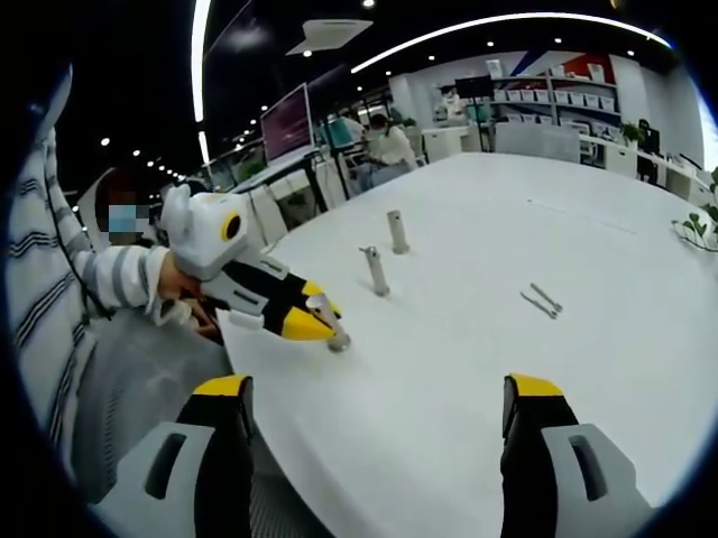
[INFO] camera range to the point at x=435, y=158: 3104 mm
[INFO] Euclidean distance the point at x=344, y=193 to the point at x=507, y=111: 4327 mm
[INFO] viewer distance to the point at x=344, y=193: 2078 mm
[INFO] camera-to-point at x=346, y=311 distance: 290 mm
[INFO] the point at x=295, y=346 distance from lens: 258 mm
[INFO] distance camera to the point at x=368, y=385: 197 mm
